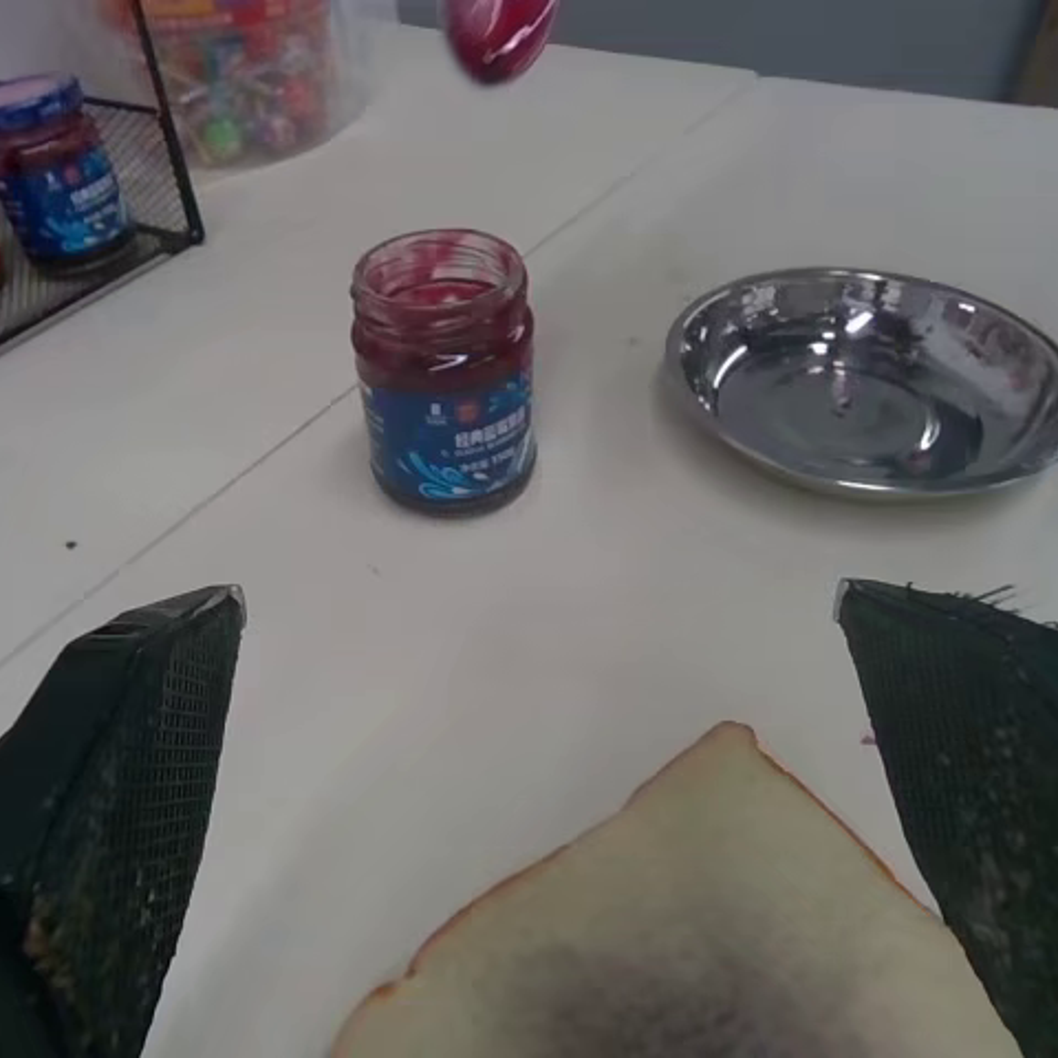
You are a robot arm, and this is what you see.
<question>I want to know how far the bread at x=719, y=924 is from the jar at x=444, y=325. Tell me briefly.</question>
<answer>Approximately 6.6in.</answer>
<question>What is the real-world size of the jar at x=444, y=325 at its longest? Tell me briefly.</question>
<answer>3.5in or so.</answer>
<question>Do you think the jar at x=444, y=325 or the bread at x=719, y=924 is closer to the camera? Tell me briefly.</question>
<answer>The bread, I think.</answer>
